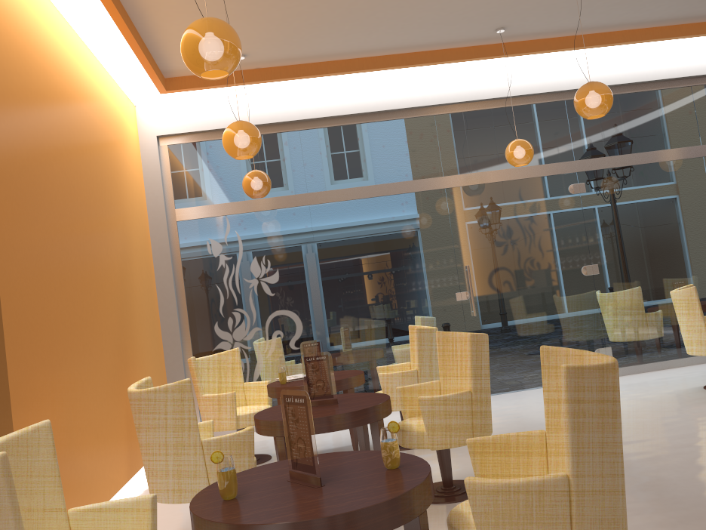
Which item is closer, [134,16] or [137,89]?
[134,16]

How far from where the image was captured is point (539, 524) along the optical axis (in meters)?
2.12

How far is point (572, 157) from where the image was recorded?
321 inches

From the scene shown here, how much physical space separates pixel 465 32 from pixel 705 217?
3.82m

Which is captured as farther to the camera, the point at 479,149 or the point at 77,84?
the point at 479,149

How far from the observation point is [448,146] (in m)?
8.03

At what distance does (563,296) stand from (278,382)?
3.81 meters

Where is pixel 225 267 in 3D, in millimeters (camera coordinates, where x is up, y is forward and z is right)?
(-30, 7723, -1477)

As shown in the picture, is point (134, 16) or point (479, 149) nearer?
point (134, 16)

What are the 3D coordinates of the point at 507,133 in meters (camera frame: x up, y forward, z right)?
(1.60, 8.10, 1.87)

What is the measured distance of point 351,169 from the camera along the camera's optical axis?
792 cm

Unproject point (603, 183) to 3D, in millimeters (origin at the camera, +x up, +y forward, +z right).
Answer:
(999, 8154, 3058)

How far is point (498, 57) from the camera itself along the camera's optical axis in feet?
25.2

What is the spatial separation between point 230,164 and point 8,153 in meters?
3.98

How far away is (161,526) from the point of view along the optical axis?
4.47 meters

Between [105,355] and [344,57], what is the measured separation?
4122 millimetres

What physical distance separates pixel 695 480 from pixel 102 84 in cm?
579

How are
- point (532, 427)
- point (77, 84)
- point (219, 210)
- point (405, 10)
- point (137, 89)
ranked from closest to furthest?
1. point (77, 84)
2. point (532, 427)
3. point (405, 10)
4. point (137, 89)
5. point (219, 210)

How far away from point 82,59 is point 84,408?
2998 mm

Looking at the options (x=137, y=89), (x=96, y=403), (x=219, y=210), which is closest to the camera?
(x=96, y=403)

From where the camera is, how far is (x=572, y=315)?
802 centimetres

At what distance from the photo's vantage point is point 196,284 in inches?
303

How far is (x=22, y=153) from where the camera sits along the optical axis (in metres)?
4.11
